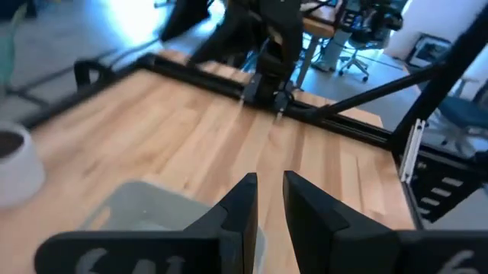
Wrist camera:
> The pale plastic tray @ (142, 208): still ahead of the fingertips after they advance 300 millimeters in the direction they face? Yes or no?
No.
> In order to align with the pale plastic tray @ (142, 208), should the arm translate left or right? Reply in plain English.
Aligning the TCP with the pale plastic tray @ (142, 208) requires a shift to the left.
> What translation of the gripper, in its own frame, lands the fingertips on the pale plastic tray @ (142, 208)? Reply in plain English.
Using the gripper's own axes, the move from the fingertips to the pale plastic tray @ (142, 208) is 153 millimeters to the left, 148 millimeters down and 188 millimeters forward.
